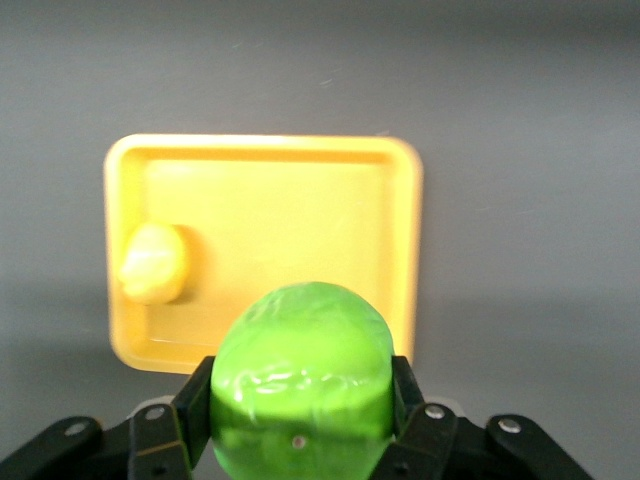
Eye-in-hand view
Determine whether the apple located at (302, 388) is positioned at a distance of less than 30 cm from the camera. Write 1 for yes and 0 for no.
1
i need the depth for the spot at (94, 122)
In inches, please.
17.1
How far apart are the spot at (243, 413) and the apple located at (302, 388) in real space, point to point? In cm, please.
2.1
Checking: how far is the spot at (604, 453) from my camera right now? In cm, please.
42.9
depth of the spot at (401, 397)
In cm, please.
12.4
